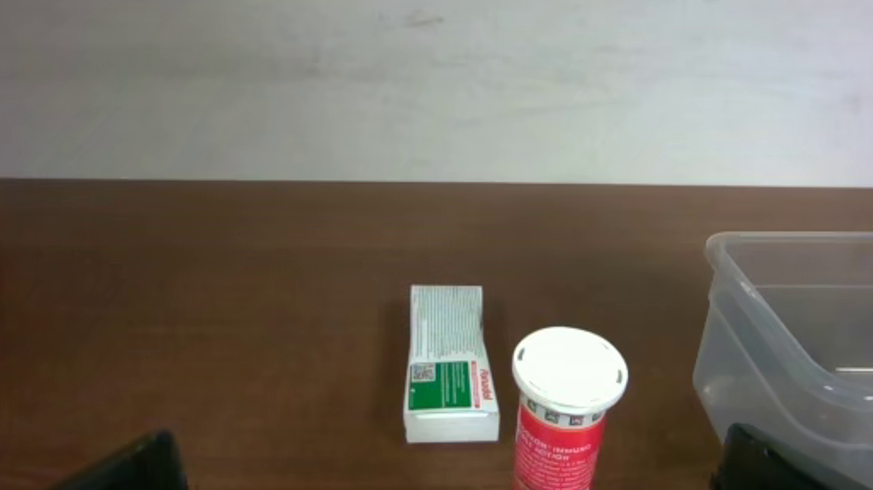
Say someone nudges the white cap at <569, 368> straight away from the middle of the picture. Would it slide right or left?
Answer:
right
Would the white cap at <569, 368> be cut away before the middle if you cropped the photo bit by bit from its left side?
Answer:
no
